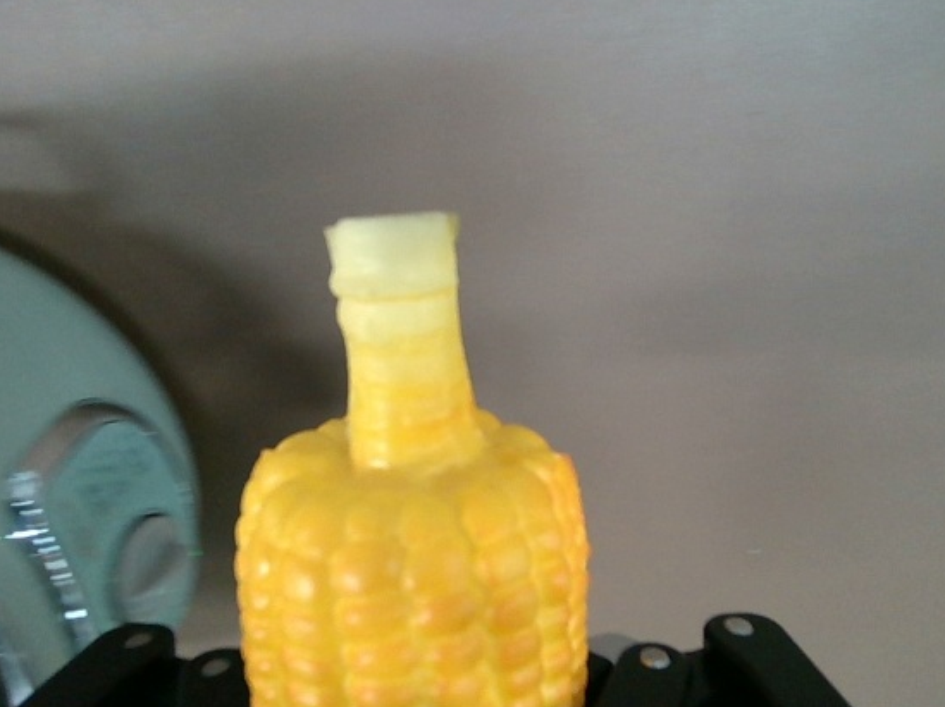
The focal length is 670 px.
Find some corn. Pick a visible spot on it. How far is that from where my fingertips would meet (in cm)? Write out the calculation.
Where the fingertips would meet: at (449, 587), depth ≈ 16.4 cm
Corn: at (413, 541), depth ≈ 8.4 cm
Forward = object depth − fingertip depth = 8.4 − 16.4 = -8.0 cm
Right of the fingertips ≈ 0.1 cm
Down from the fingertips ≈ -3.5 cm
Straight-line distance = √(forward² + right² + down²) = √((-8.0)² + 0.1² + (-3.5)²) = 8.7 cm
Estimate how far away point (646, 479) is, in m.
0.335
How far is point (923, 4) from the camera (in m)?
0.241
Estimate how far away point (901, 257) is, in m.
0.282
